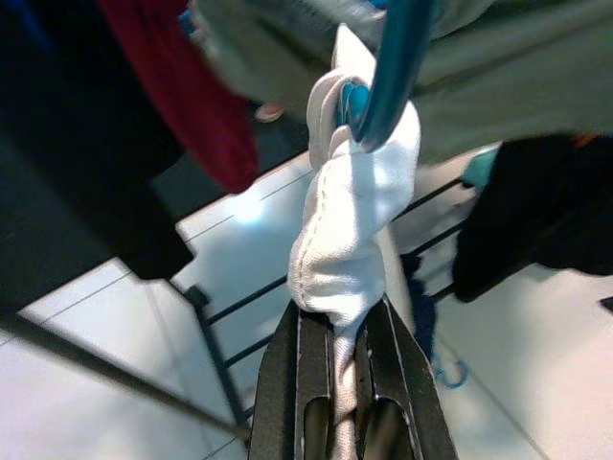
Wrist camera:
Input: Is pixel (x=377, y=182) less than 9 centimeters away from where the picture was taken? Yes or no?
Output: Yes.
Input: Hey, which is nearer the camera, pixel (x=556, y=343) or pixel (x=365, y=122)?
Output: Pixel (x=365, y=122).
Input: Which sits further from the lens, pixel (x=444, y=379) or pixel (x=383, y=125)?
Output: Pixel (x=444, y=379).
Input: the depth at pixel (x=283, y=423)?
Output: 6.4 centimeters.
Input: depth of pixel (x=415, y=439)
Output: 6.1 centimeters.
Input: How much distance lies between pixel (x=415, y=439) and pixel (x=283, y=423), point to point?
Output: 2.1 centimeters.
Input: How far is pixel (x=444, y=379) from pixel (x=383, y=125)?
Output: 87.0 centimeters.
